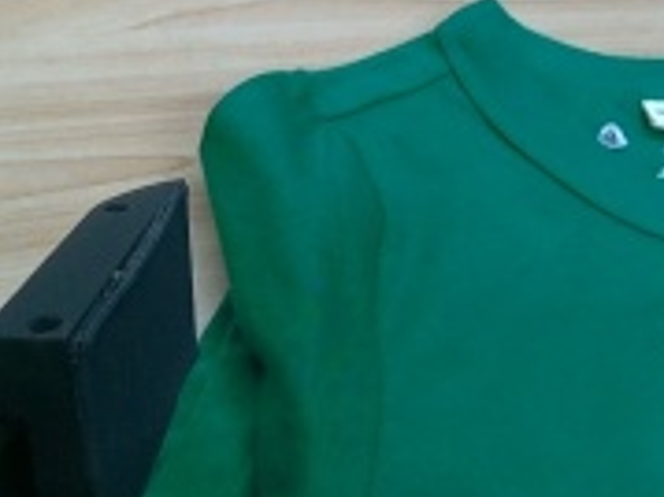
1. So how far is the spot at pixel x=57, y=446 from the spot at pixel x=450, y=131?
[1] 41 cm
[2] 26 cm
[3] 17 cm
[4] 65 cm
[3] 17 cm
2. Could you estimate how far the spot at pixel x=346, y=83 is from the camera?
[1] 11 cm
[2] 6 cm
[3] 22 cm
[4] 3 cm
[3] 22 cm
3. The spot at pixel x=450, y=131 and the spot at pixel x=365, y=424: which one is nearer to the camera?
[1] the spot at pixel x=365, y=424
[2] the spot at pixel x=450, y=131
[1] the spot at pixel x=365, y=424
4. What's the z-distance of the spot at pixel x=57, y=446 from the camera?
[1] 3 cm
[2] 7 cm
[2] 7 cm
